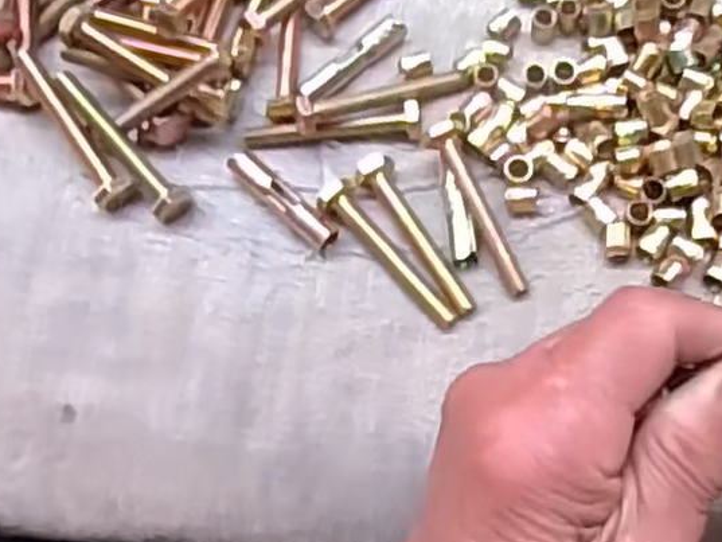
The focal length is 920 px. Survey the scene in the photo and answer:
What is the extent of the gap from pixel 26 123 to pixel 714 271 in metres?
0.251

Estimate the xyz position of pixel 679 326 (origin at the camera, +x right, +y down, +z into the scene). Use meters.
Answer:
(0.072, 0.013, 0.201)

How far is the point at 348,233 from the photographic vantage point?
0.328 m

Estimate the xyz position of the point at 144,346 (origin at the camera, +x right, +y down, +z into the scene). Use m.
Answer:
(-0.069, 0.024, 0.320)

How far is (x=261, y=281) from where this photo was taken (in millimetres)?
325

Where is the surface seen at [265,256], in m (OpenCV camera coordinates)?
(-0.031, -0.006, 0.329)

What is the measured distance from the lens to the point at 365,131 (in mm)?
335

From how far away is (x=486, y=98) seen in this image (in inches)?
13.08

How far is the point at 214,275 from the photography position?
328 mm

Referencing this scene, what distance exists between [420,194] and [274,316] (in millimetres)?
67

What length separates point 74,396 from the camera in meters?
0.318

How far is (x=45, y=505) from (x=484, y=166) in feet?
0.593

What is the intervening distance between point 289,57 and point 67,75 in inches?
3.08

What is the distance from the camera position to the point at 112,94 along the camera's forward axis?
34.9cm

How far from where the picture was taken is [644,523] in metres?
0.199

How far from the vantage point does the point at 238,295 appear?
0.324m

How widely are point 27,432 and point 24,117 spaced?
11.6 cm

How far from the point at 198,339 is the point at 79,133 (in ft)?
0.290
